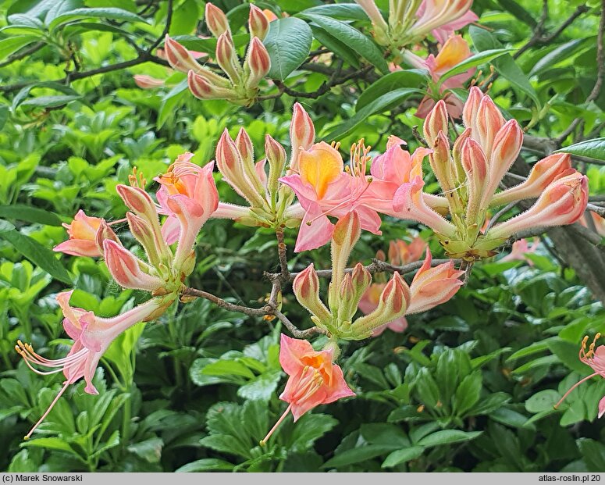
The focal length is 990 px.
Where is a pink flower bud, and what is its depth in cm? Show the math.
Position in the image: (549, 207)
Edges: (489, 237), (587, 187)
Apparent size = √((587 − 489)² + (237 − 187)²) = 110 px
Physical size ≈ 3.8 cm
Depth = focal length × physical size / apparent size = 990 × 3.8 / 110 = 34.2 cm
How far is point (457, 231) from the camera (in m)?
0.35
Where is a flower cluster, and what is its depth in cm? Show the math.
Position in the image: (131, 270)
Edges: (26, 436), (208, 165)
Apparent size = √((208 − 26)² + (436 − 165)²) = 326 px
Physical size ≈ 11.7 cm
Depth = focal length × physical size / apparent size = 990 × 11.7 / 326 = 35.5 cm
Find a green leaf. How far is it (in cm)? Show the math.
Position in the image: (95, 15)
Edges: (53, 19), (142, 17)
Apparent size = √((142 − 53)² + (19 − 17)²) = 89 px
Physical size ≈ 4.4 cm
Depth = focal length × physical size / apparent size = 990 × 4.4 / 89 = 48.9 cm
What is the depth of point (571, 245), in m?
0.51
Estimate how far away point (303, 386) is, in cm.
33.0
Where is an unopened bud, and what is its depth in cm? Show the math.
Position in the image: (300, 133)
Edges: (296, 171), (301, 105)
Apparent size = √((301 − 296)² + (171 − 105)²) = 66 px
Physical size ≈ 2.5 cm
Depth = focal length × physical size / apparent size = 990 × 2.5 / 66 = 37.5 cm
